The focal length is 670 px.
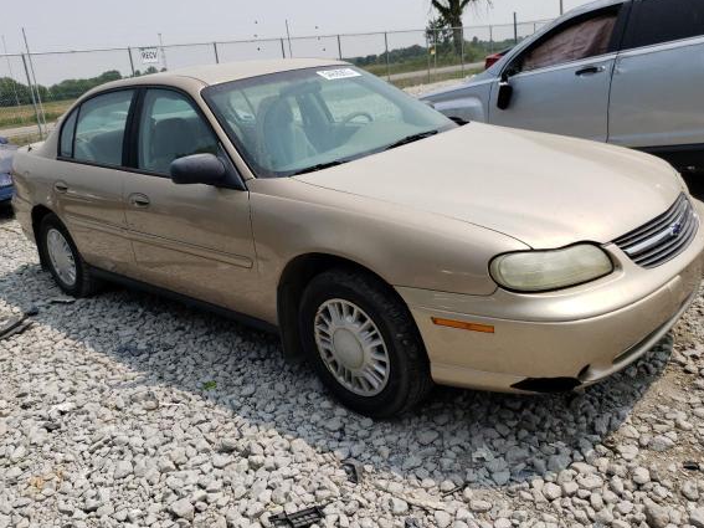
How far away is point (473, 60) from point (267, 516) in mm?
29715

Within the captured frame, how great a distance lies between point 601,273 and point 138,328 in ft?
10.1

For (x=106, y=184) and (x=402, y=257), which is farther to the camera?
(x=106, y=184)

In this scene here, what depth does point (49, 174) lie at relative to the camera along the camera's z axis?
4867mm

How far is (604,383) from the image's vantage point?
124 inches

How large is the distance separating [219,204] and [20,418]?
1.56 m

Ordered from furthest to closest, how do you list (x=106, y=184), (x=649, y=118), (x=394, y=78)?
(x=394, y=78)
(x=649, y=118)
(x=106, y=184)

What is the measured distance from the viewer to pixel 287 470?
2.84 metres

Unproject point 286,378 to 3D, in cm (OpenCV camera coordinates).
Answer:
(-35, 61, 360)

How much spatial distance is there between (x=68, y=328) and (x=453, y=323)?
10.3 feet

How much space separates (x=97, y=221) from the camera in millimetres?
4433

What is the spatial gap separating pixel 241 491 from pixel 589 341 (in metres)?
1.50

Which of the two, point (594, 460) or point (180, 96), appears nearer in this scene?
point (594, 460)

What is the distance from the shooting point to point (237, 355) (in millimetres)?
3910

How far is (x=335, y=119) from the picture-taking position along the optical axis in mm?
3754

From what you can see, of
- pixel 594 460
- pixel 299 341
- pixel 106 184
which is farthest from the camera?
pixel 106 184

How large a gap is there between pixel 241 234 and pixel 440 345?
1200 mm

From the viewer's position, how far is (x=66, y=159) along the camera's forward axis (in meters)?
4.74

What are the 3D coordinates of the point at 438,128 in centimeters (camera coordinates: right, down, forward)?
(51, -80, 391)

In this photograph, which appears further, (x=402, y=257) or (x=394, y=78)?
(x=394, y=78)

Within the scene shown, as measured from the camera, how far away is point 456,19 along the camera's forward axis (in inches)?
1512

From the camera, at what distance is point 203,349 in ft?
13.3

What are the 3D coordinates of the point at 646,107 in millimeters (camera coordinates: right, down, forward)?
(2391, -1271, 5405)
